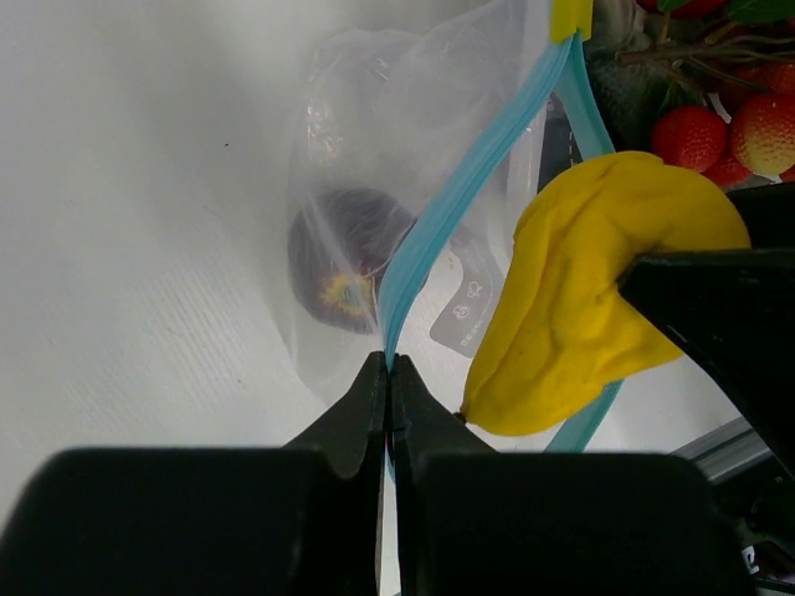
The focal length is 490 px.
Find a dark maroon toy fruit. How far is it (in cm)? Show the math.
Location: (360, 222)
Opposite edges: (318, 318), (365, 189)
Size in pixels = sqrt((365 - 318)^2 + (318 - 189)^2) = 137 px
Actual size: about 8.6 cm
Depth = focal length * actual size / size in pixels = 490 * 8.6 / 137 = 30.8 cm
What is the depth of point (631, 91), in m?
0.263
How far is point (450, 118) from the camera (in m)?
0.294
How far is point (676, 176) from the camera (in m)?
0.119
